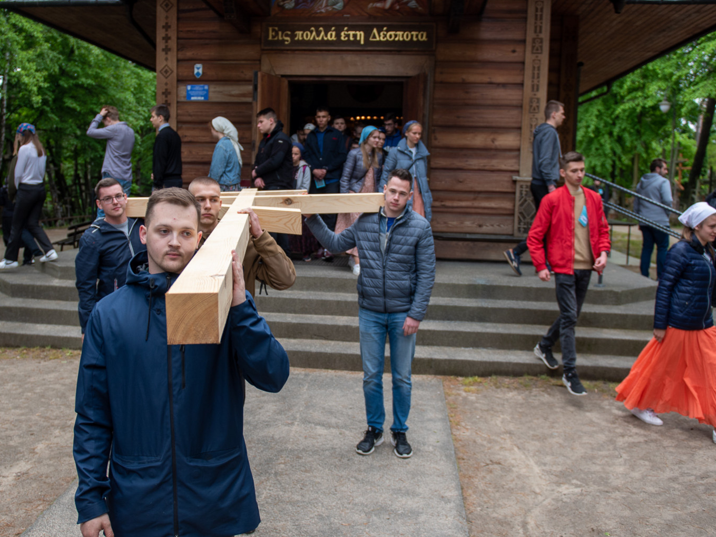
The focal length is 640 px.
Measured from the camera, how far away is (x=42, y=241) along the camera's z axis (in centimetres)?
882

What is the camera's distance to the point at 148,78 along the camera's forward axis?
26843mm

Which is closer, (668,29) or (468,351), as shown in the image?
(468,351)

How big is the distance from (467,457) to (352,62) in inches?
235

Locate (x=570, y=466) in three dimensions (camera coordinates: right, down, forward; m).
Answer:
(1.49, 1.39, 4.75)

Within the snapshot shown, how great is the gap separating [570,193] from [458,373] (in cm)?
208

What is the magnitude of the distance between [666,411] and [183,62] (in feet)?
24.3

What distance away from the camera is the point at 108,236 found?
14.7ft

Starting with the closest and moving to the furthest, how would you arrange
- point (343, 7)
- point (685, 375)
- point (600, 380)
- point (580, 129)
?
point (685, 375)
point (600, 380)
point (343, 7)
point (580, 129)

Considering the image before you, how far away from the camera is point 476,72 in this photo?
8.99 m

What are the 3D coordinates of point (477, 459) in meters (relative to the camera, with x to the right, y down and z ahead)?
(0.85, 1.37, 4.80)

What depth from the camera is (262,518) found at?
3.80 metres

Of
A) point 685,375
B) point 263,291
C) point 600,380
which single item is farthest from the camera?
point 600,380

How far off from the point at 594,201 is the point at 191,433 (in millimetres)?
5275

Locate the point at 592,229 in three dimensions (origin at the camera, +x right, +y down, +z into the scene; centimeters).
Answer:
(220, -38, 628)

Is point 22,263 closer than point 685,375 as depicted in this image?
No

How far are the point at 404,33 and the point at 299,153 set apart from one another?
2211mm

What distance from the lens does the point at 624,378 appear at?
6.65m

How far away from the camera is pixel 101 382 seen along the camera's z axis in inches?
80.1

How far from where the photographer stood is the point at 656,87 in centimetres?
2565

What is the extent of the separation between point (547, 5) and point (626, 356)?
15.9ft

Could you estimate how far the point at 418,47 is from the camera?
8.89 m

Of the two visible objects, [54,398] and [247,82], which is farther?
[247,82]
